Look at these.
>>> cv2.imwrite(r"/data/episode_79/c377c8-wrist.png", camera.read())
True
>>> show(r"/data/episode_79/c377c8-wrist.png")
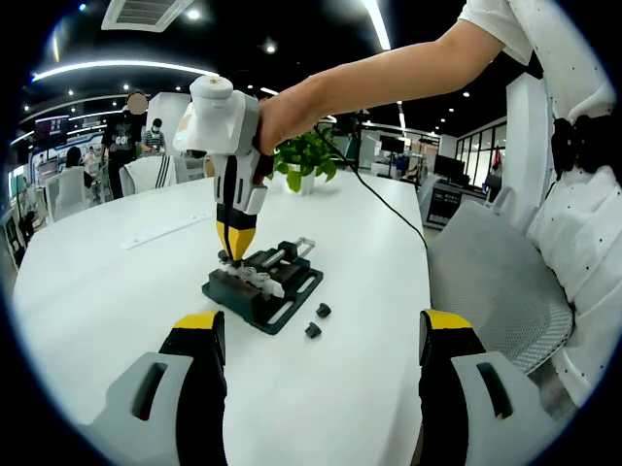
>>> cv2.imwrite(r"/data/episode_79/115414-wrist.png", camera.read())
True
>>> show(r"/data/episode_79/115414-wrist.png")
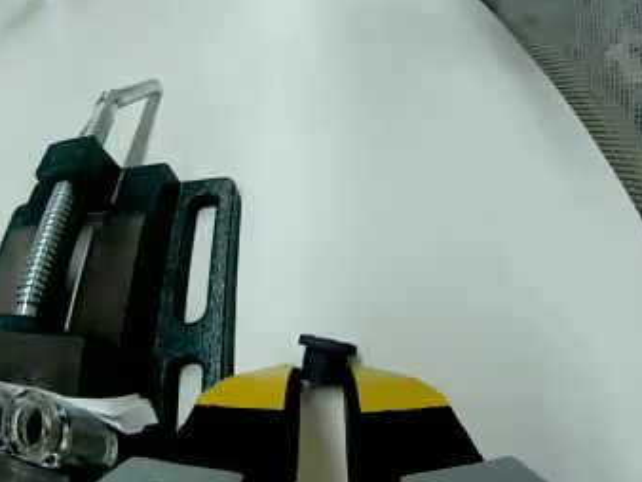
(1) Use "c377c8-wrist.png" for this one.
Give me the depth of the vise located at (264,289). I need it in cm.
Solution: The camera is 23.9 centimetres from the vise located at (264,289).
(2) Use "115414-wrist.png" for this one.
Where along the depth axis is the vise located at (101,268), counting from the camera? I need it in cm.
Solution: About 13.2 centimetres.
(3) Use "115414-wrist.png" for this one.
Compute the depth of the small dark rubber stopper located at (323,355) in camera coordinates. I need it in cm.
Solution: It's 12.5 centimetres away.
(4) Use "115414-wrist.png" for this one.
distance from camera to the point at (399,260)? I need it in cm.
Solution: Roughly 15.4 centimetres.
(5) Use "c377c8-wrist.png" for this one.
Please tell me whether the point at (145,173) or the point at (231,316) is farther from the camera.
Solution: The point at (145,173) is deeper.
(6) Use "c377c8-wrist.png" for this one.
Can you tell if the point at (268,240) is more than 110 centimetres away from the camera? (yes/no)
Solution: No
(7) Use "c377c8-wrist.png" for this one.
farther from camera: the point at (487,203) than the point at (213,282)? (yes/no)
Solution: Yes
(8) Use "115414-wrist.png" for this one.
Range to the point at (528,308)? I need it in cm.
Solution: It's roughly 13.6 centimetres from the lens.
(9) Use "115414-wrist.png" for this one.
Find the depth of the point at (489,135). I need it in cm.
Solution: The point at (489,135) sits about 18.6 centimetres away.
